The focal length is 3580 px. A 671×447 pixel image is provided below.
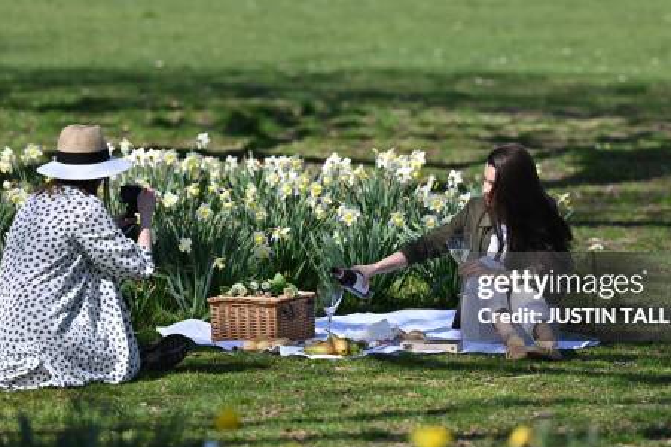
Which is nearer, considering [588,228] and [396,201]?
[396,201]

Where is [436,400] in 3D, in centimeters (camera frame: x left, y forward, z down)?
(-37, 1301, 64)

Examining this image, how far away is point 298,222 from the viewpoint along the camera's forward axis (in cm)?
1727

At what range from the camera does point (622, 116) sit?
1274 inches

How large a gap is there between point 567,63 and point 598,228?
747 inches

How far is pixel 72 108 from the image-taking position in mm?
31351

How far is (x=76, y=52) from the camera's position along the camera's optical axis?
4149 centimetres

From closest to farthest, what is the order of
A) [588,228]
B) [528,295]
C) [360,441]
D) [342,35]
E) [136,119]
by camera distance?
[360,441], [528,295], [588,228], [136,119], [342,35]

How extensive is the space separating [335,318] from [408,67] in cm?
2308

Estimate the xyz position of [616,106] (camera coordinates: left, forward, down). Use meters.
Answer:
(-2.65, 33.68, -1.10)

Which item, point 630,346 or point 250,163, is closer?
point 630,346

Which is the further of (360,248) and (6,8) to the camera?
(6,8)

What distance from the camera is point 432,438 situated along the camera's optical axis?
736 centimetres

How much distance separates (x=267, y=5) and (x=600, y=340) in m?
42.7

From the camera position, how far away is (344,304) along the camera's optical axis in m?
17.3

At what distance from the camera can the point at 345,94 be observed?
113ft

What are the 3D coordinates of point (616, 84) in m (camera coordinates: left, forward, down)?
(-2.91, 37.05, -1.44)

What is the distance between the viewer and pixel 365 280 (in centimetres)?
1542

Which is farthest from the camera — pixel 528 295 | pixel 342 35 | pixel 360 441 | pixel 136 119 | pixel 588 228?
pixel 342 35

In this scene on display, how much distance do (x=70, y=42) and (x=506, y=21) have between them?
10322mm

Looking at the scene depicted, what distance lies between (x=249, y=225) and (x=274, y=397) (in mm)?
4005

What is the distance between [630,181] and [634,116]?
648 centimetres

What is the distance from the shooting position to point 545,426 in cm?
847
